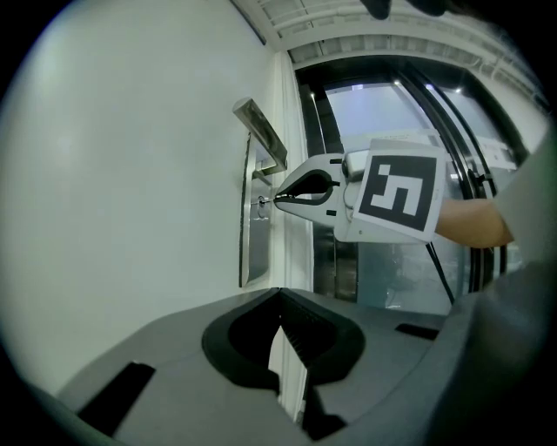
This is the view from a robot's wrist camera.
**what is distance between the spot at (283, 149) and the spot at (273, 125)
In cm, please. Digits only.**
20

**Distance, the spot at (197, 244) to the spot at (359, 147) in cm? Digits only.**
84

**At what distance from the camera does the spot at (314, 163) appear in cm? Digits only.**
16

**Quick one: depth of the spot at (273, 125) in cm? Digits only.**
30

